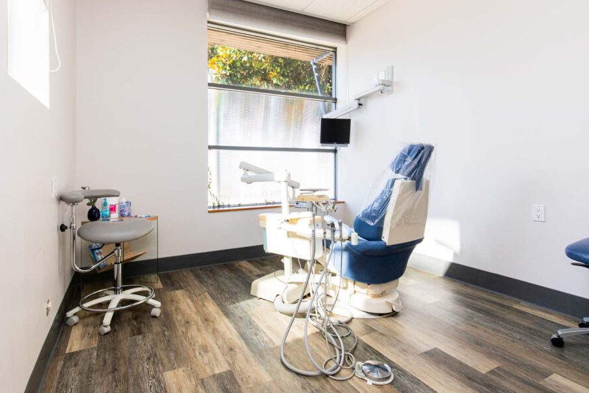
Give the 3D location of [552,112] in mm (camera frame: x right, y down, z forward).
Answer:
(1830, -594, 2428)

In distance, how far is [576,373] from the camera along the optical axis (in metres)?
1.70

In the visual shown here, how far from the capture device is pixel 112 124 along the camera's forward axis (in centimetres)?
315

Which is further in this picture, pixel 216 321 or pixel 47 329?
pixel 216 321

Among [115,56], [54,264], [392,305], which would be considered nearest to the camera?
[54,264]

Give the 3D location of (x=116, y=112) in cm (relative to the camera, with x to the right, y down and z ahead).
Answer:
(-166, -79, 316)

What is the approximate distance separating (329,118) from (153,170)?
2182 millimetres

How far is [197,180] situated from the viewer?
3551 millimetres

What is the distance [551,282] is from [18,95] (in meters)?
3.28

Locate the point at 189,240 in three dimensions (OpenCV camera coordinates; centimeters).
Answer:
(-108, 46, 351)

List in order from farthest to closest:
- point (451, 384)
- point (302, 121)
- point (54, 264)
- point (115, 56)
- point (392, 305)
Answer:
point (302, 121) → point (115, 56) → point (392, 305) → point (54, 264) → point (451, 384)

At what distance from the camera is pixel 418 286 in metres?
2.97

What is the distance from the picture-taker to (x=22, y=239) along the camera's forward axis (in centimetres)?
134

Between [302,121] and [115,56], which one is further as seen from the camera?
[302,121]

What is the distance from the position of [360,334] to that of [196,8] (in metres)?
3.41

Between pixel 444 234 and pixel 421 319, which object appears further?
pixel 444 234

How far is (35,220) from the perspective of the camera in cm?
155

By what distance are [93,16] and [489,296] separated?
4142 millimetres

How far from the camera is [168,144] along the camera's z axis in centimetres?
340

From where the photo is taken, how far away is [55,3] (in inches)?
80.9

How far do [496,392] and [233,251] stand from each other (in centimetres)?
272

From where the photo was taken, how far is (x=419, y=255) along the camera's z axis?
3.47 meters

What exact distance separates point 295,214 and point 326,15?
2.76 m
